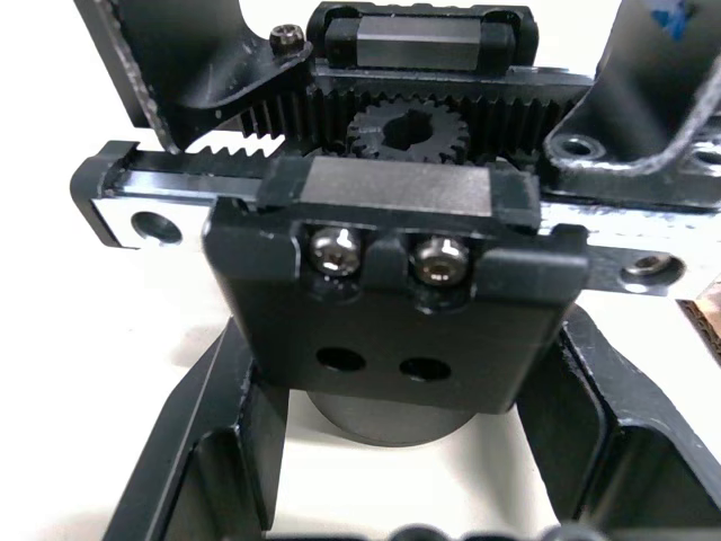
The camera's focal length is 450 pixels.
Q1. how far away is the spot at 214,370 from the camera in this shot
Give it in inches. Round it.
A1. Approx. 3 inches

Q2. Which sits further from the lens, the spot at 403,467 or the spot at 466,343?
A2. The spot at 403,467

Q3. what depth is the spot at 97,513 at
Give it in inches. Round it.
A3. Approx. 3 inches

